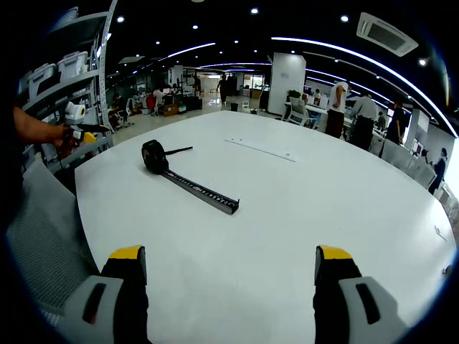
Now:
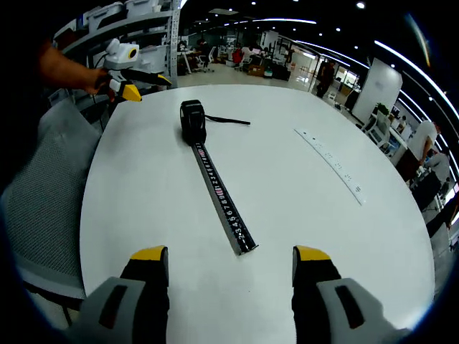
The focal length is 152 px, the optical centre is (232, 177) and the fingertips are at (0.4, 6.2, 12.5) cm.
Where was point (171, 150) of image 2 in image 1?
[147, 181]
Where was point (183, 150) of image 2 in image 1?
[156, 178]
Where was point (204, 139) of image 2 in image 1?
[167, 167]
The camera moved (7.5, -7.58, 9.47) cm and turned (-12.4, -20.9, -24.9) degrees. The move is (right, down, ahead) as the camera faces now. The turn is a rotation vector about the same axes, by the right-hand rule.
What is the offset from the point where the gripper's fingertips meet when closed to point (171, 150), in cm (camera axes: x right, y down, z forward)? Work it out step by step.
Same point in image 1: (147, 181)
Lens distortion: too large to triangulate
Depth ≈ 29.8 cm
Right of the camera ≈ -12.7 cm
Down from the camera ≈ -5.8 cm
Offset = (right, down, depth) - fingertips = (-12.7, -5.8, 29.8) - (0.4, 6.2, 12.5) = (-13.1, -12.0, 17.3) cm
Between the fingers? no
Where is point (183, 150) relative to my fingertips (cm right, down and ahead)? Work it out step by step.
Same point in image 1: (156, 178)
Lens distortion: too large to triangulate
Depth ≈ 30.1 cm
Right of the camera ≈ -10.0 cm
Down from the camera ≈ -5.8 cm
Offset = (right, down, depth) - fingertips = (-10.0, -5.8, 30.1) - (0.4, 6.2, 12.5) = (-10.4, -12.0, 17.6) cm
Between the fingers? no
